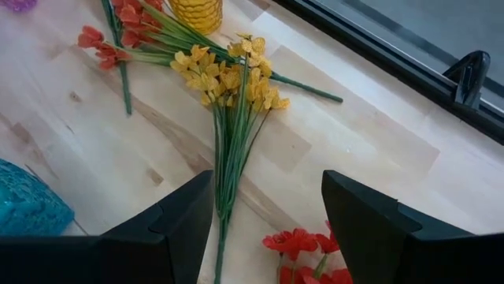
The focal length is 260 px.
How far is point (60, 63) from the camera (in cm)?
31.8
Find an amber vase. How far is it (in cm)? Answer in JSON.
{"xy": [200, 12], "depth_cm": 30.0}
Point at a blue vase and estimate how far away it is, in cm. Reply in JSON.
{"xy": [35, 213], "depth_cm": 19.0}
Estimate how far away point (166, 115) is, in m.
0.293
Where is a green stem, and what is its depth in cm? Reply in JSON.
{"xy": [277, 77], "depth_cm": 30.8}
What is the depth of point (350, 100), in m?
0.302
